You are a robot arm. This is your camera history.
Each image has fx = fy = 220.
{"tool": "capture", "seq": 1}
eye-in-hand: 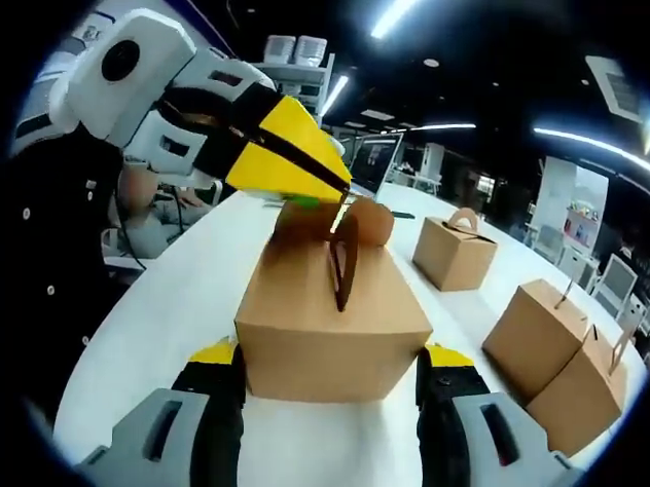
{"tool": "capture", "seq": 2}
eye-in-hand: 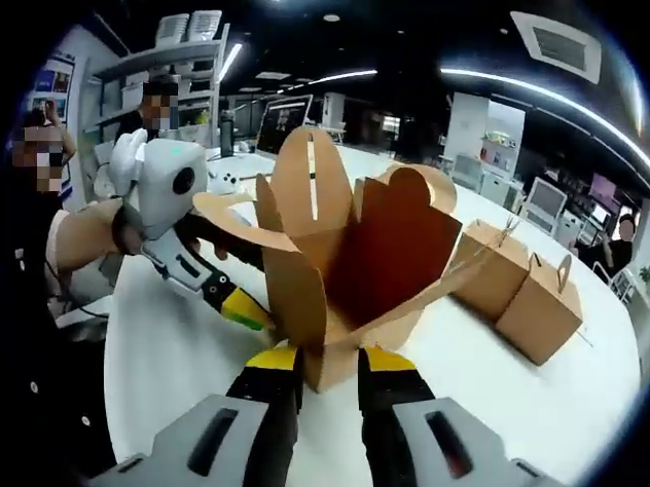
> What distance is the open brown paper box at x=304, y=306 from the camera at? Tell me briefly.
About 9.9 centimetres.
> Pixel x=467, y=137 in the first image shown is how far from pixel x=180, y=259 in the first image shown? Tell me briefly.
~614.3 centimetres
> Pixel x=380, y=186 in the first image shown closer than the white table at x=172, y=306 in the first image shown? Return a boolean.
false
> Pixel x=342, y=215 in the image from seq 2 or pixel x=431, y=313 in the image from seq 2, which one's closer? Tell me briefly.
Pixel x=342, y=215 in the image from seq 2, by the look of it.
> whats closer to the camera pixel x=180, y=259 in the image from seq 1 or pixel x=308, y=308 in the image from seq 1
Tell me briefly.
I'd say pixel x=308, y=308 in the image from seq 1.
